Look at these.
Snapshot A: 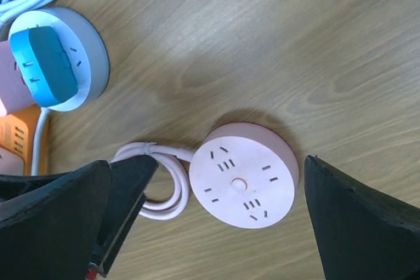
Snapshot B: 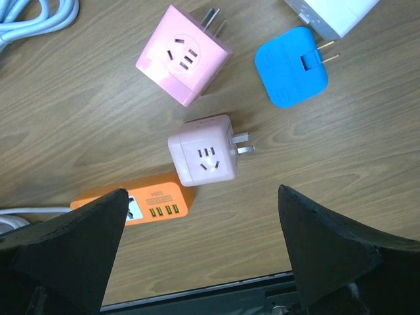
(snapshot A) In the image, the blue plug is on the left.
